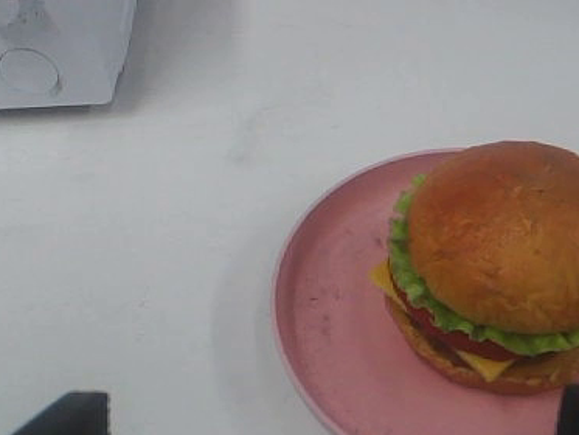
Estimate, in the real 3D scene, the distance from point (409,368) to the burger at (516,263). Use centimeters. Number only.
9.8
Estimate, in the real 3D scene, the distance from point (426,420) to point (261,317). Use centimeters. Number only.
10.6
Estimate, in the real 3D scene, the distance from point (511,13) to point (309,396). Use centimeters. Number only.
36.4
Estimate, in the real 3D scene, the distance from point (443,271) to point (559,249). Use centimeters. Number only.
5.0
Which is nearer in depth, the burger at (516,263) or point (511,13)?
burger at (516,263)
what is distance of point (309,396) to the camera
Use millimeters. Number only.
369
